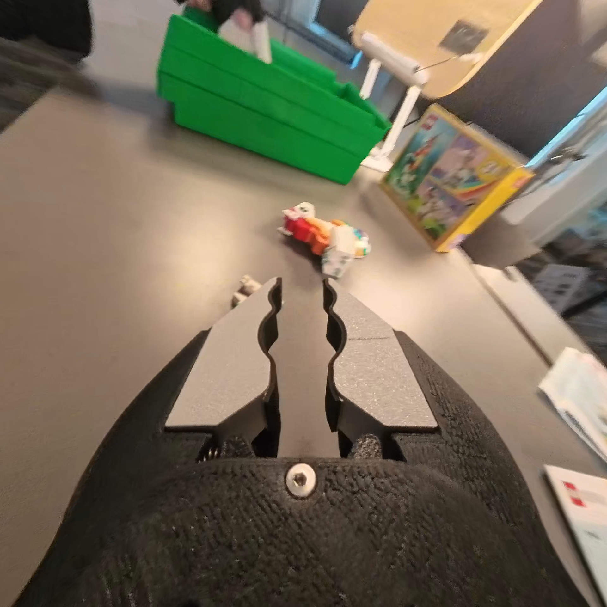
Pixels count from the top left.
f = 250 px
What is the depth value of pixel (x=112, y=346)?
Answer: Roughly 14.4 cm.
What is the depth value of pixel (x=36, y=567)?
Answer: Roughly 9.2 cm.
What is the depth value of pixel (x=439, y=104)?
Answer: Roughly 142.7 cm.
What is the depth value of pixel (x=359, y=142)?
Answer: Roughly 37.0 cm.
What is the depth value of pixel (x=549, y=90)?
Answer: Roughly 143.1 cm.
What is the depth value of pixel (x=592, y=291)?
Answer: Roughly 232.7 cm.
